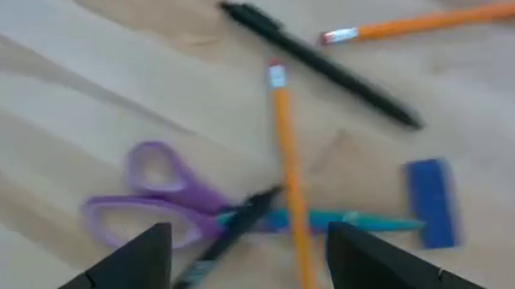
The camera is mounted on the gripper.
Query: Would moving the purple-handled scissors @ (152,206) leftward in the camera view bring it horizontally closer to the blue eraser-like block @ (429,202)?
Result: no
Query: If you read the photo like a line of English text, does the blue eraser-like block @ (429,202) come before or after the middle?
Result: after
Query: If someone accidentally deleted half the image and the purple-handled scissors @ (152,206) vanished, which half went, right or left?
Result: left
